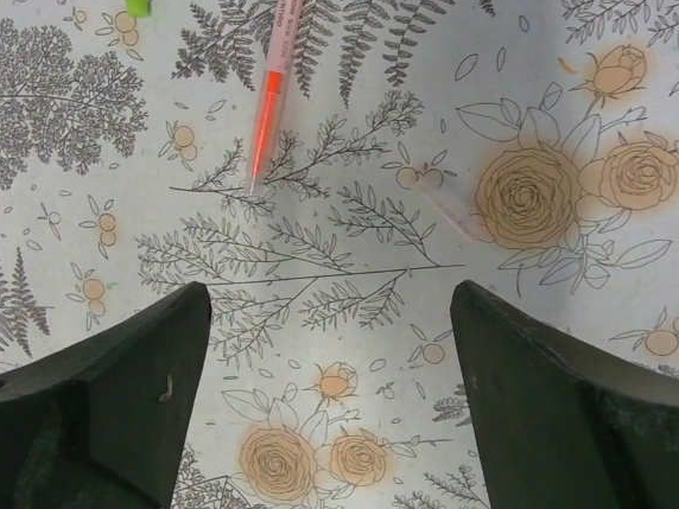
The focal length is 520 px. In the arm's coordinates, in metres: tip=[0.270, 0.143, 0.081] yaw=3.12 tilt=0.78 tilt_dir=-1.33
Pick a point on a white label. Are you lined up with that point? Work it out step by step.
White label: pixel (280, 58)
Going straight down, the gripper lands at: (376, 250)
Offset right in the image ≈ -0.041 m
Offset up in the image ≈ 0.082 m
Image right, in the arm's axes = (cos(yaw), sin(yaw)) = (cos(3.12), sin(3.12)) = (-1.000, 0.022)
Image up, in the arm's axes = (-sin(yaw), cos(yaw)) = (-0.022, -1.000)
Move = offset right × image right + offset up × image up = -0.041 × (-1.000, 0.022) + 0.082 × (-0.022, -1.000) = (0.039, -0.083) m
New position = tip + move = (0.270, 0.143) + (0.039, -0.083) = (0.309, 0.060) m
Length of the move = √(0.039² + (-0.083)²) = 0.092 m
Lined up (within 0.02 m)? 0.092 ≥ 0.02, so no
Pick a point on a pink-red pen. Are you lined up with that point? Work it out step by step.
Pink-red pen: pixel (287, 10)
Going straight down, the gripper lands at: (376, 250)
Offset right in the image ≈ -0.036 m
Offset up in the image ≈ 0.102 m
Image right, in the arm's axes = (cos(yaw), sin(yaw)) = (cos(3.12), sin(3.12)) = (-1.000, 0.022)
Image up, in the arm's axes = (-sin(yaw), cos(yaw)) = (-0.022, -1.000)
Move = offset right × image right + offset up × image up = -0.036 × (-1.000, 0.022) + 0.102 × (-0.022, -1.000) = (0.034, -0.103) m
New position = tip + move = (0.270, 0.143) + (0.034, -0.103) = (0.304, 0.040) m
Length of the move = √(0.034² + (-0.103)²) = 0.108 m
Lined up (within 0.02 m)? 0.108 ≥ 0.02, so no
